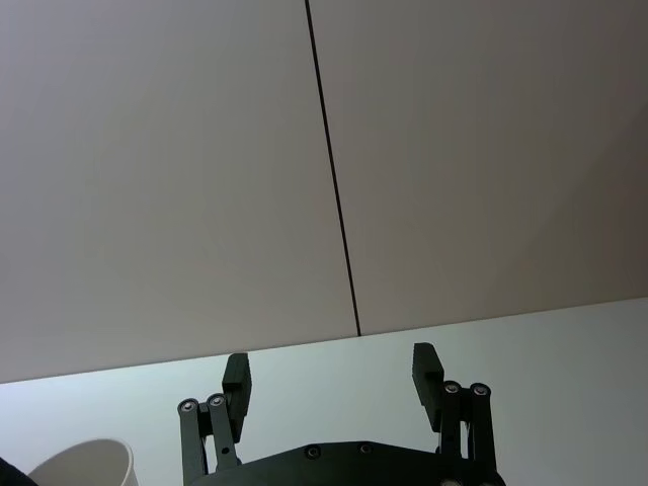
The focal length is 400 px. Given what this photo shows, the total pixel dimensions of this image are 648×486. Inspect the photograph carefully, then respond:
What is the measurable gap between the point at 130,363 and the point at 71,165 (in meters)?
0.300

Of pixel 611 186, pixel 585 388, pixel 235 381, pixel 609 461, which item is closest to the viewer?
pixel 235 381

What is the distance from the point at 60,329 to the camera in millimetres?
580

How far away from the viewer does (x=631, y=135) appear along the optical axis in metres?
0.461

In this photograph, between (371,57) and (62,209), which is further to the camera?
(62,209)

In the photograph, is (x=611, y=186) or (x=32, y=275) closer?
(x=611, y=186)

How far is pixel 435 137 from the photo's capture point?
47.2 cm

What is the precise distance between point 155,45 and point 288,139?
0.179m

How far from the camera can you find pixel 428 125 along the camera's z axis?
1.530ft

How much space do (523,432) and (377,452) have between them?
0.357 meters

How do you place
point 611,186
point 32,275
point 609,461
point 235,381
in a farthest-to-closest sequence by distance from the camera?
1. point 32,275
2. point 611,186
3. point 609,461
4. point 235,381

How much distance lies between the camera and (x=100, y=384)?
56.7 centimetres

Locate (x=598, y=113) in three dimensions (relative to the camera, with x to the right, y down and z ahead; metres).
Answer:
(0.319, -0.149, 0.454)

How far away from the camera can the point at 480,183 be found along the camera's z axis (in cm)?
49.0

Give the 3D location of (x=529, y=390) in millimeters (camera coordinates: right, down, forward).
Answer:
(230, 163, 439)

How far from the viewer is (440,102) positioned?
0.457 meters

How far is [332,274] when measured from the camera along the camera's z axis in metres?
0.544

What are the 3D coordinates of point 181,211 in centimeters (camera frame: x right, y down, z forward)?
(-18.0, -4.2, 51.3)

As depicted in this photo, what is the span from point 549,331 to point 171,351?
52.9 centimetres

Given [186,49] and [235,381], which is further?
[186,49]

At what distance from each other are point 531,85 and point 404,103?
0.142 m

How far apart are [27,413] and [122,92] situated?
1.460ft

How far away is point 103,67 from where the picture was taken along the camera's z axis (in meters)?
0.451
